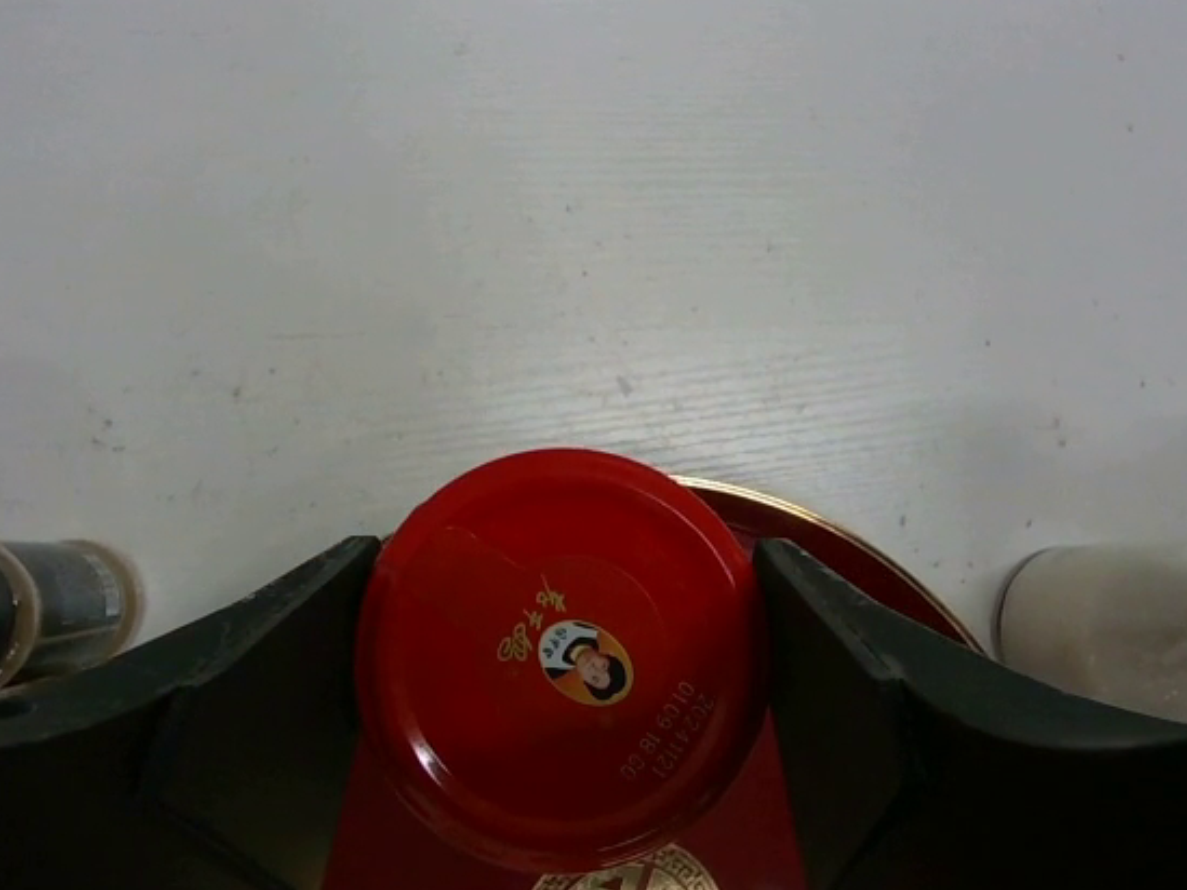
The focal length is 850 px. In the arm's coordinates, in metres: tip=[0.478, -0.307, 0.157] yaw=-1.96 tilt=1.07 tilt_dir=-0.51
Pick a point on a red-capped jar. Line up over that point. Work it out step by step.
Red-capped jar: at (558, 659)
Where the gripper would land: (566, 559)
Error right in the image ~ -0.005 m
Error up in the image ~ -0.016 m
Image right, in the arm's axes = (cos(yaw), sin(yaw)) = (cos(-1.96), sin(-1.96)) = (-0.379, -0.925)
Image up, in the arm's axes = (-sin(yaw), cos(yaw)) = (0.925, -0.379)
Move = error right * image right + error up * image up = -0.005 * (-0.379, -0.925) + (-0.016) * (0.925, -0.379) = (-0.013, 0.011) m
Target = tip + move = (0.478, -0.307) + (-0.013, 0.011) = (0.465, -0.296) m
Length of the move = sqrt((-0.013)**2 + 0.011**2) = 0.017 m
Lined up already (within 0.02 m)? 0.017 < 0.02, so yes
